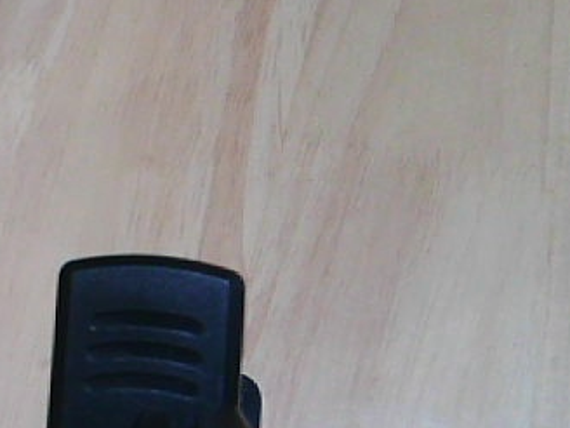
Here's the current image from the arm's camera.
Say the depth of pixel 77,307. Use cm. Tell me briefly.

13.7 cm.

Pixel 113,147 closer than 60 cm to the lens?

Yes.

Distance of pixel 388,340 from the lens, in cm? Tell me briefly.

I'd say 23.5 cm.

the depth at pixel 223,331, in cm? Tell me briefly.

Close to 13.5 cm.

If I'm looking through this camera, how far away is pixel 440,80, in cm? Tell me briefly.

Its depth is about 27.6 cm.

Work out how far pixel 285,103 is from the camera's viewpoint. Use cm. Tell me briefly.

The depth is 27.2 cm.

